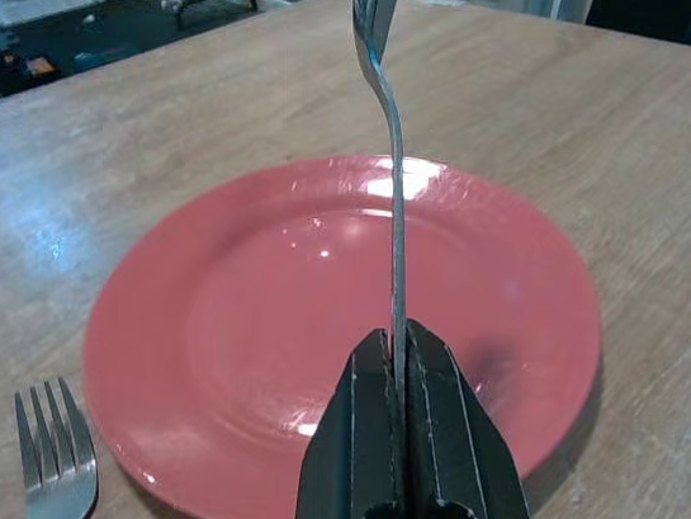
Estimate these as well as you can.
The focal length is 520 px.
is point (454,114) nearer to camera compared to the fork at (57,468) No.
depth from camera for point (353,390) 77 mm.
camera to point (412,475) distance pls 71 mm.
